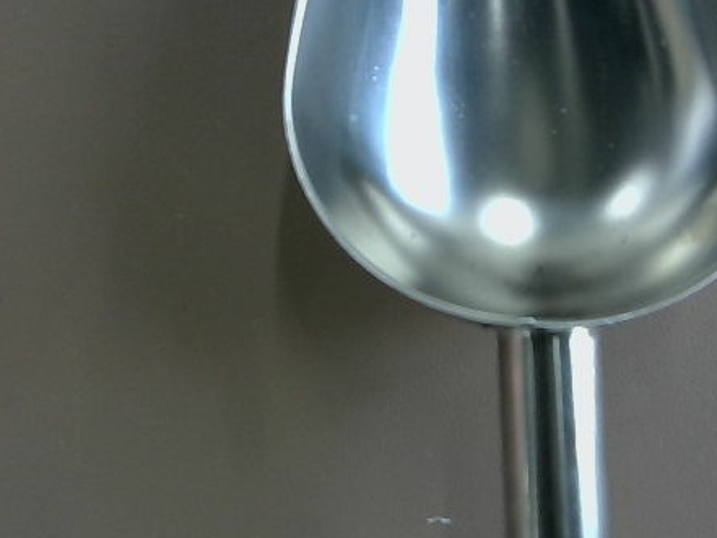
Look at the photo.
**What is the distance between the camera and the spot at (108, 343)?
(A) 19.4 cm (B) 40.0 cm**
A

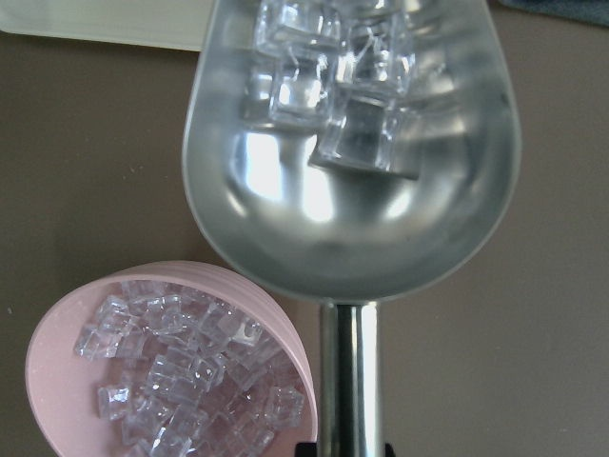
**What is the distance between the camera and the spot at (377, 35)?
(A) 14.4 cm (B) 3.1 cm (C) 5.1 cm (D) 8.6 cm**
A

